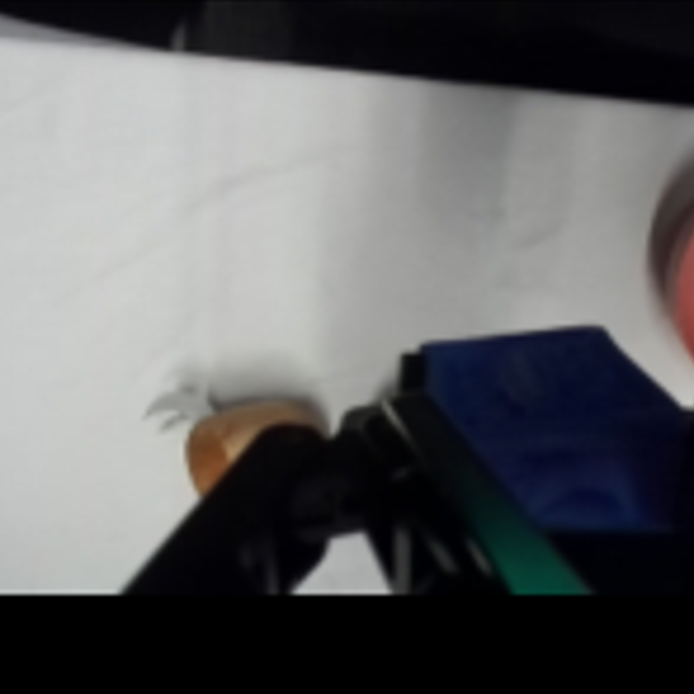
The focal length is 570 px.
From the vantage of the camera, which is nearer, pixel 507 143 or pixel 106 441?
pixel 507 143

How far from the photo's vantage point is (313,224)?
42.0 cm

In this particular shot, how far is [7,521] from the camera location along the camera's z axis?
0.53m

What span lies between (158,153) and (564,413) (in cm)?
38.0

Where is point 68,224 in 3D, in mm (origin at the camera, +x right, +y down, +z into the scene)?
(-207, -93, 442)

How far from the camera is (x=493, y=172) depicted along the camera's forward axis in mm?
392

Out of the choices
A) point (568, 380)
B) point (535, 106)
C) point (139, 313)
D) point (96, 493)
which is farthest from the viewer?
point (96, 493)

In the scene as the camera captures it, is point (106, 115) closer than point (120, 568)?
Yes

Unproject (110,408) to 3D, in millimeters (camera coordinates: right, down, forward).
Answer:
(-189, 49, 486)

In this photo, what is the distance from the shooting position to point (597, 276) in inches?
15.97

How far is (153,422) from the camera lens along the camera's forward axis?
1.428 feet

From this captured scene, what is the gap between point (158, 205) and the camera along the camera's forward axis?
0.43 m

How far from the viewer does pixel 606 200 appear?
0.39m

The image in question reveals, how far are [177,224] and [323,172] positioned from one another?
117 mm

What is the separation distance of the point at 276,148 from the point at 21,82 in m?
0.18

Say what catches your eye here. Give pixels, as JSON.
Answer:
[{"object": "blue cube", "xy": [554, 431]}]

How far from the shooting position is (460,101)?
38.1 cm

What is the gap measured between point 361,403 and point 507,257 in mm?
162
